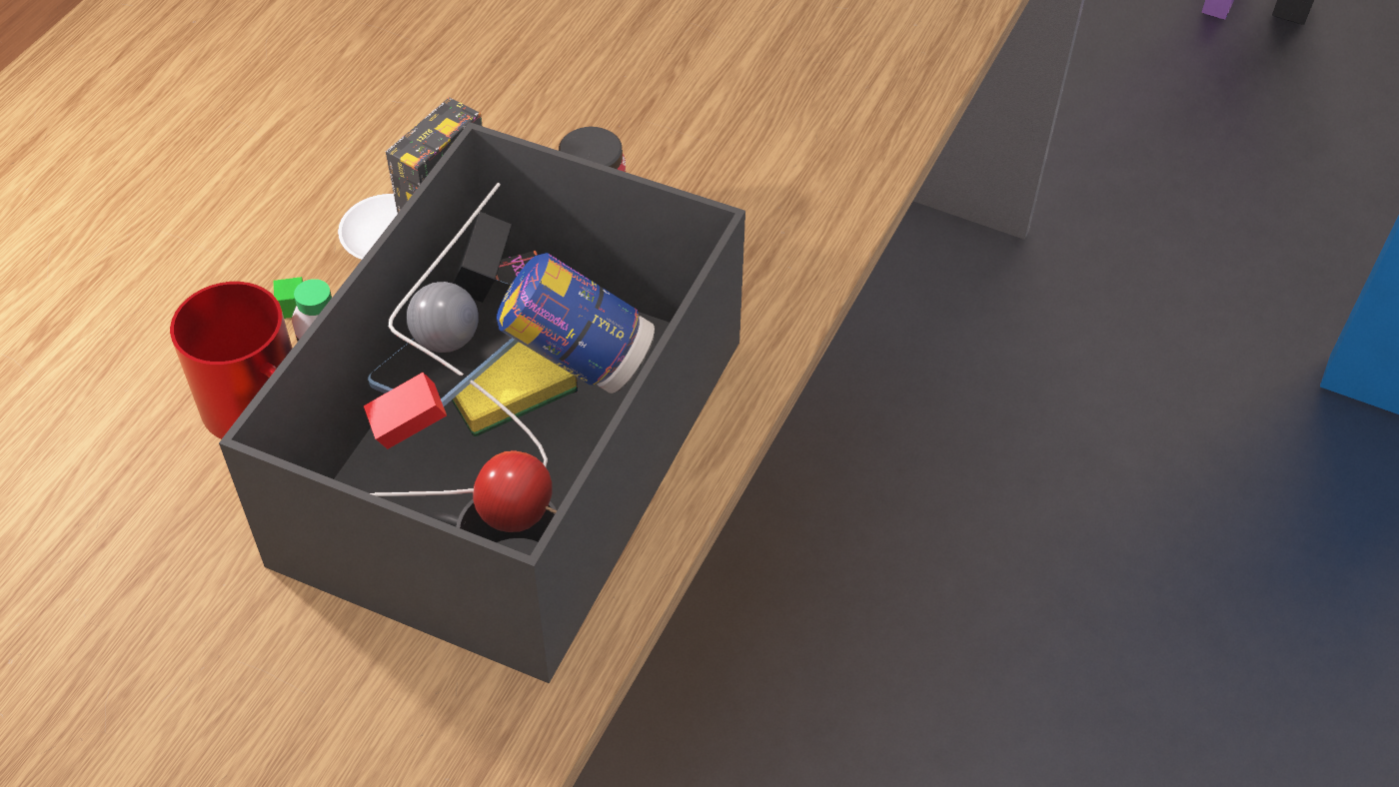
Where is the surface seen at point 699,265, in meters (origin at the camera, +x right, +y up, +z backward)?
(0.000, 0.111, -1.422)

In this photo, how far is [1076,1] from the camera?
215.2cm

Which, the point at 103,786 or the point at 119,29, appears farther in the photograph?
the point at 119,29

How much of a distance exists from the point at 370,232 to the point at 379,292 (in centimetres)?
23.1

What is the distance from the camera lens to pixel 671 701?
6.594 feet

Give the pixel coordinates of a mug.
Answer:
(225, 337)

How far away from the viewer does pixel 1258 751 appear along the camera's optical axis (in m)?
1.976

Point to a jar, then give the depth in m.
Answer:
[575, 324], 1.278 m

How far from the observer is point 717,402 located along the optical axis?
56.92 inches

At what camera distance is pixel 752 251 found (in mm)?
1560

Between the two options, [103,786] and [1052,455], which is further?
[1052,455]

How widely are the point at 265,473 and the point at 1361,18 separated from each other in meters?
2.305

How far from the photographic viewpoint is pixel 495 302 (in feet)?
4.540

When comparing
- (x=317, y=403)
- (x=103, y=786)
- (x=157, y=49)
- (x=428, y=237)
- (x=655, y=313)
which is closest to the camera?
(x=103, y=786)

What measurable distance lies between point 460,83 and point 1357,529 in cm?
131.9

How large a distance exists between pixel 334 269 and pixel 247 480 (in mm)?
361

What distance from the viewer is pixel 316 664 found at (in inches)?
50.42

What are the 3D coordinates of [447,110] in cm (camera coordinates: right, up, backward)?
(-22.1, 24.8, -143.5)

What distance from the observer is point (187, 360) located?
1.335m
